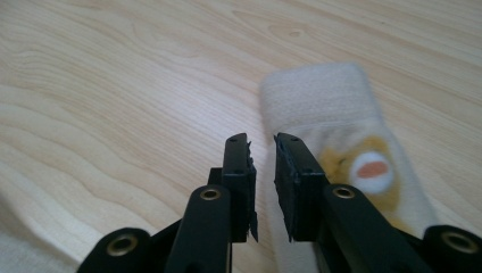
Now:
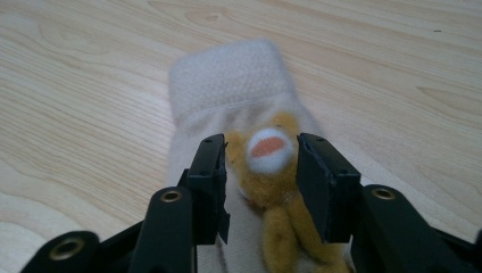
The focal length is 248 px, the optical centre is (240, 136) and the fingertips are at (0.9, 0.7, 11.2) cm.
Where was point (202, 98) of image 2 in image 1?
[300, 114]
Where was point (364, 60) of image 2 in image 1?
[444, 92]
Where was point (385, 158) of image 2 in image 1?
[466, 190]
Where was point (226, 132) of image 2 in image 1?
[322, 148]
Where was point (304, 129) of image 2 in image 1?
[391, 153]
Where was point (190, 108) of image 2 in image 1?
[288, 122]
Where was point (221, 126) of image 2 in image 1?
[317, 142]
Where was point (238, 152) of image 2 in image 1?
[335, 169]
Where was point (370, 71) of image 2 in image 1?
[450, 103]
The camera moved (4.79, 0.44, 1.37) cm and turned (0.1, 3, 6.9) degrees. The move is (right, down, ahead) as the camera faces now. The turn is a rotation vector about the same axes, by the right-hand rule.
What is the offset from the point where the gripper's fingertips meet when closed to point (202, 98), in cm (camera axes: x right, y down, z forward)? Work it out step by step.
Match in image 1: (300, 114)
Lens distortion: small
Corrected for the turn = (300, 114) rotated by (-0.1, -3, -6.9) degrees = (283, 108)
Parallax in x = 283 − 202 = 81 px
Pixels from centre = 283 − 240 = 43 px
Depth = (focal length × move right − pixels from centre × move ahead) / parallax = (248 × 4.79 − 43 × 1.37) / 81 = (1187.92 − 58.91) / 81 = 1129.01 / 81 = 13.9 cm
Right of the camera = (x − centre x) × depth / focal length = (202 − 240) × 13.9 / 248 = -2.1 cm
Down from the camera = (y − centre y) × depth / focal length = (98 − 136) × 13.9 / 248 = -2.1 cm
Offset = (right, down, depth) − fingertips = (-2.1, -2.1, 13.9) − (0.9, 0.7, 11.2) = (-3.0, -2.8, 2.7) cm
Would the fingertips close on that exact spot? no
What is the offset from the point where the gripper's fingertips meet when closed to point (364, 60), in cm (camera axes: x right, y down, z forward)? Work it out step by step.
Match in image 1: (444, 92)
Lens distortion: small
Corrected for the turn = (444, 92) rotated by (-0.1, -3, -6.9) degrees = (417, 72)
Parallax in x = 417 − 364 = 53 px
Pixels from centre = 417 − 240 = 177 px
Depth = (focal length × move right − pixels from centre × move ahead) / parallax = (248 × 4.79 − 177 × 1.37) / 53 = (1187.92 − 242.49) / 53 = 945.43 / 53 = 17.8 cm
Right of the camera = (x − centre x) × depth / focal length = (364 − 240) × 17.8 / 248 = 8.9 cm
Down from the camera = (y − centre y) × depth / focal length = (60 − 136) × 17.8 / 248 = -5.5 cm
Offset = (right, down, depth) − fingertips = (8.9, -5.5, 17.8) − (0.9, 0.7, 11.2) = (8.0, -6.2, 6.6) cm
Would the fingertips close on that exact spot? no
